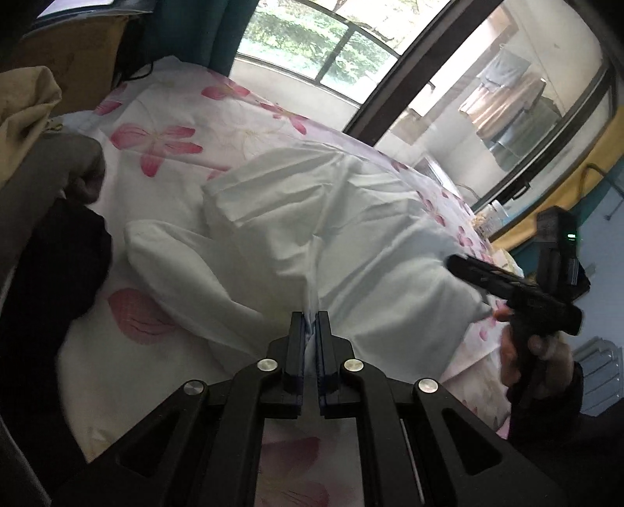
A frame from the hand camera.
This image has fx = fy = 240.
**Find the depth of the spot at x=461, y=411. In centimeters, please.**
5.0 centimeters

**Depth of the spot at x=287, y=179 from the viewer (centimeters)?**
17.7 centimeters

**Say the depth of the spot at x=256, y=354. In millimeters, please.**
125 millimeters

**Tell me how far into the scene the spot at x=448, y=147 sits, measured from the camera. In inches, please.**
80.8 inches

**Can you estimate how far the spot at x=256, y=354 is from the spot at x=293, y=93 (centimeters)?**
190.7 centimeters

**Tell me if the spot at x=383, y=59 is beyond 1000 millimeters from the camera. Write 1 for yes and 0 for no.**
1

